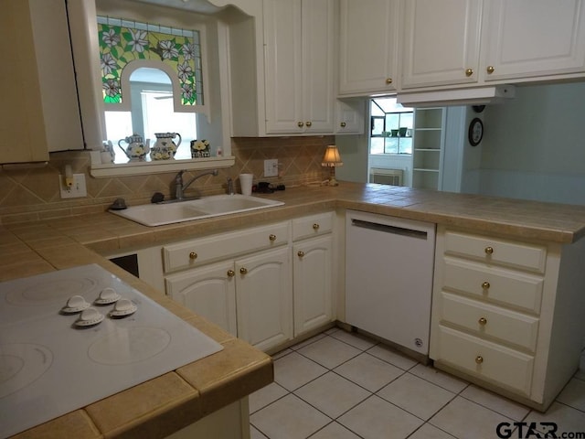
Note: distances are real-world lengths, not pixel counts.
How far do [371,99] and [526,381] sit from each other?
2.05 metres

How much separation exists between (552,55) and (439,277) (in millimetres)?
1166

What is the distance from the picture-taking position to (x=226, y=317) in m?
2.06

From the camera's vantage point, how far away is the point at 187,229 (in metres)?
1.81

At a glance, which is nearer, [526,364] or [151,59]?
[526,364]

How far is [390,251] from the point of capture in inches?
89.8

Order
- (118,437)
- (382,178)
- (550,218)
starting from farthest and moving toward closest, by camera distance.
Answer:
(382,178)
(550,218)
(118,437)

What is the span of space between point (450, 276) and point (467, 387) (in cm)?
58

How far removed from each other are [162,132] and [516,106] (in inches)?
156

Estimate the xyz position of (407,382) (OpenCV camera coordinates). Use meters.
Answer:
(0.60, 0.85, 2.12)

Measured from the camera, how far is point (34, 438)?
54 cm

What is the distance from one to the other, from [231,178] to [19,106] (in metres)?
1.83

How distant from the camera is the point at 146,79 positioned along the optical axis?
2623 millimetres

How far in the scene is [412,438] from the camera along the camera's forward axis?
5.67 ft

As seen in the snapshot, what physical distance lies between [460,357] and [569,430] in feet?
1.67

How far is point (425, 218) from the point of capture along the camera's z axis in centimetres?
205

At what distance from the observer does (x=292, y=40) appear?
8.27ft

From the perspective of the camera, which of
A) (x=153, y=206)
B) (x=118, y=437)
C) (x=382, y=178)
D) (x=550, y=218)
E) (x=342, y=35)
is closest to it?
(x=118, y=437)

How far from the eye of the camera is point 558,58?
6.13 ft

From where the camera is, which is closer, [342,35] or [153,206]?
[153,206]

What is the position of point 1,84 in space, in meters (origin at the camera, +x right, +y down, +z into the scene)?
(-0.57, -0.26, 0.79)

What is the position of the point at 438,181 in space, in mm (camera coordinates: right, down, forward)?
(1806, -470, 5047)

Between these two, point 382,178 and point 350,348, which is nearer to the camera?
point 350,348
